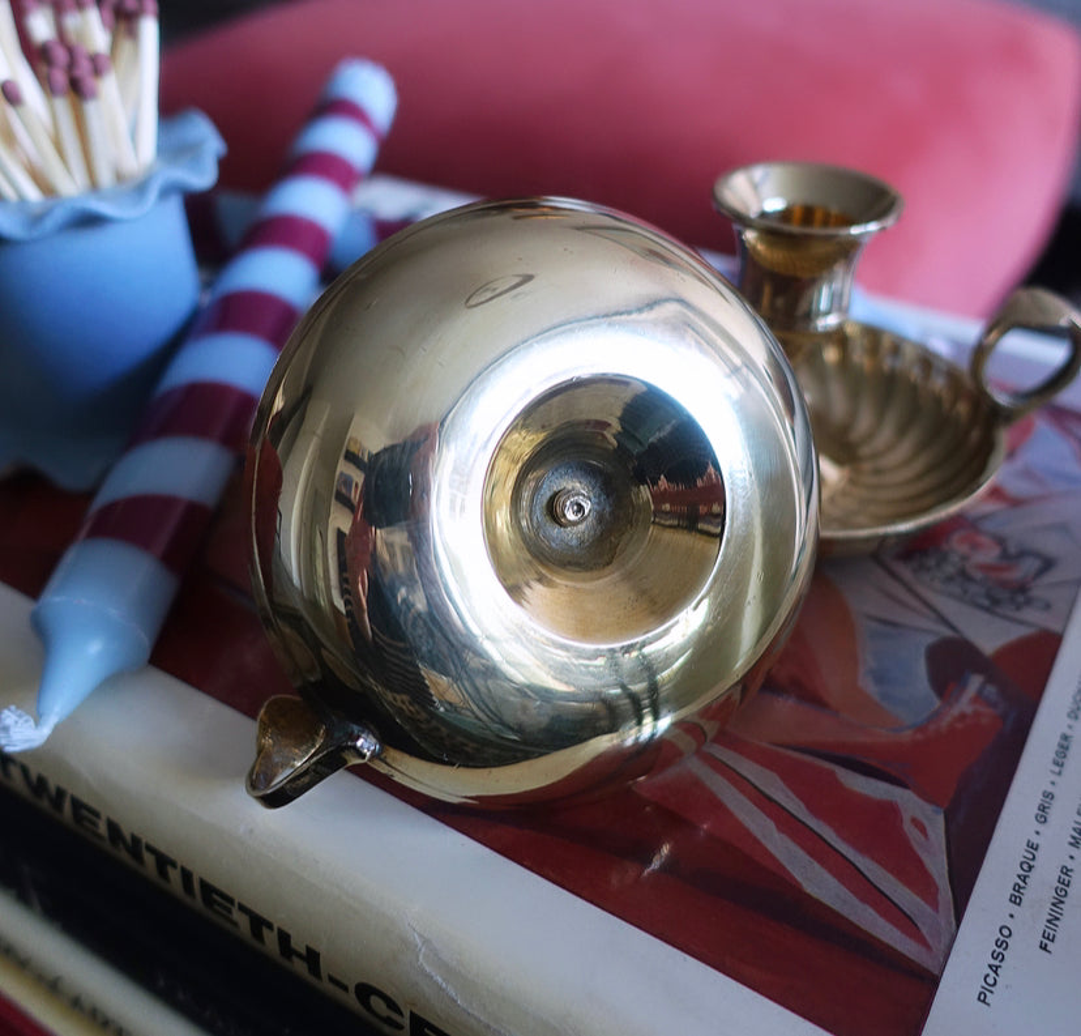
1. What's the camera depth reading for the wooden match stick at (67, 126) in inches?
12.1 in.
